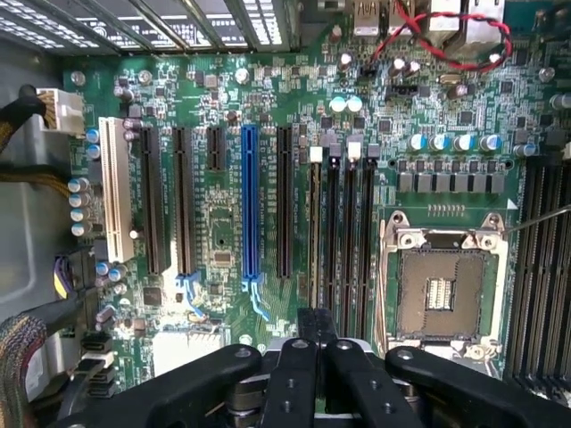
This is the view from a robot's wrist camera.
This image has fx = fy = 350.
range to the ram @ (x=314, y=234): 21.2 cm
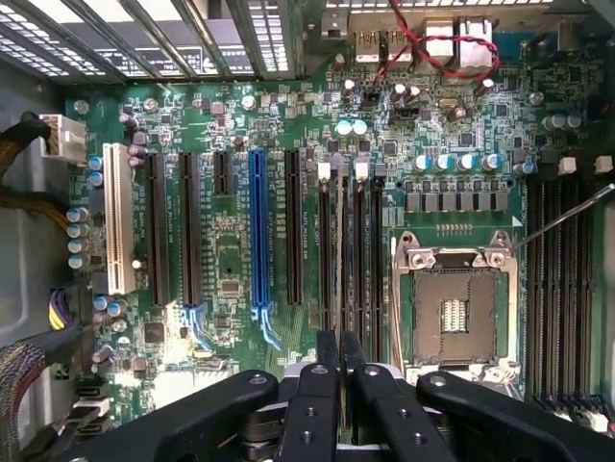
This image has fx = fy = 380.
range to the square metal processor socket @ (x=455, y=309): 22.6 cm
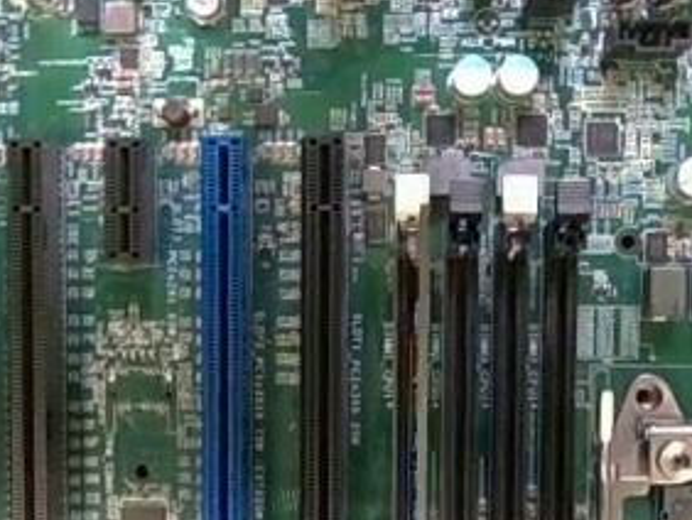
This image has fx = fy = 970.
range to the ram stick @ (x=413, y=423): 19.8 cm
